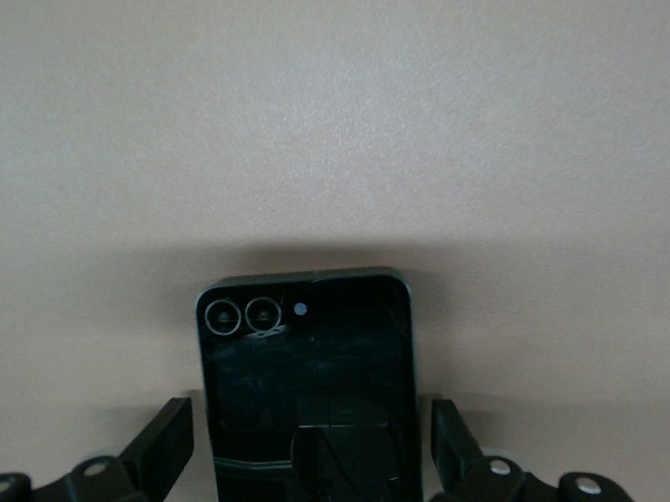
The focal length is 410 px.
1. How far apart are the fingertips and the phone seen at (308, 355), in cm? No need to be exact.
5
